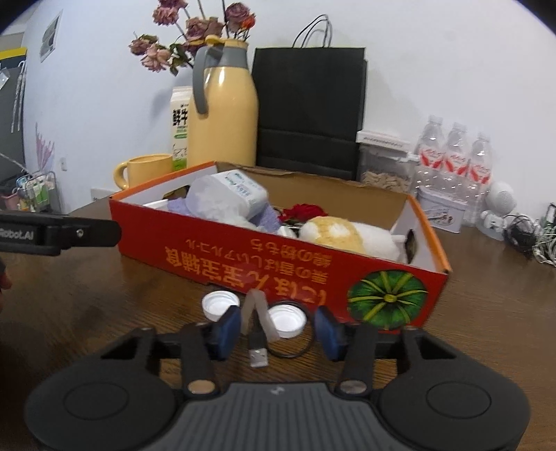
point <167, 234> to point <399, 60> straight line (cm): 61
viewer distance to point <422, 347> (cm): 8
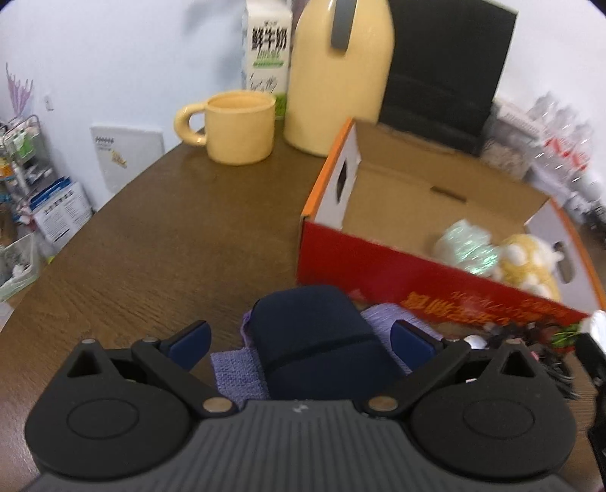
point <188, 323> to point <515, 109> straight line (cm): 57
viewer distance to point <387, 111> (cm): 44
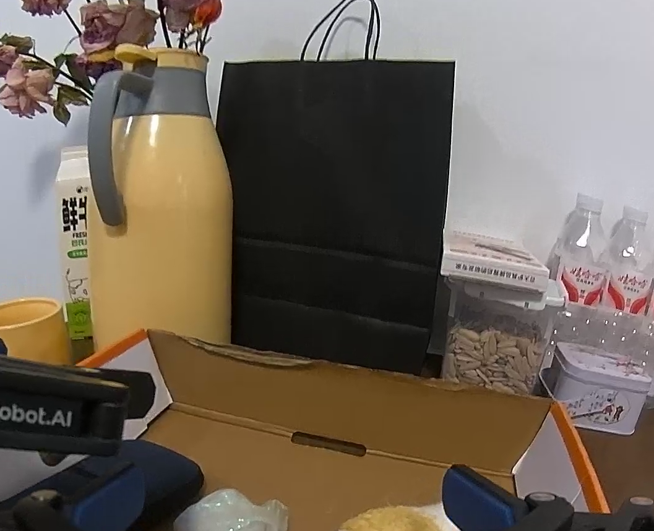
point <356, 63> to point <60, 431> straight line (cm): 43
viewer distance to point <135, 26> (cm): 40
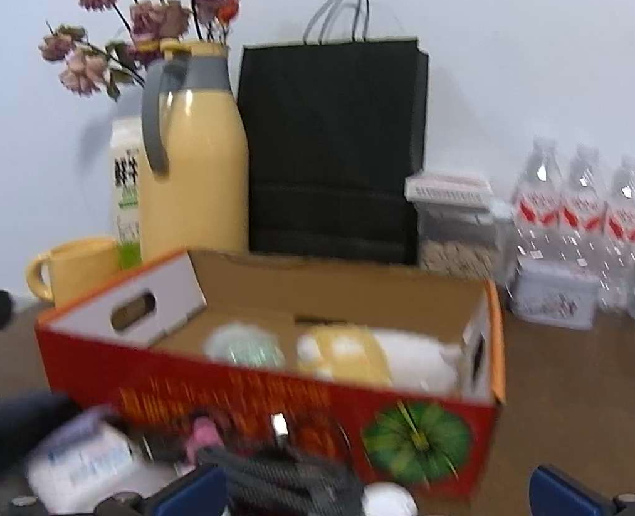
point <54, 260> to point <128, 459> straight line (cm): 38
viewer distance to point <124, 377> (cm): 28
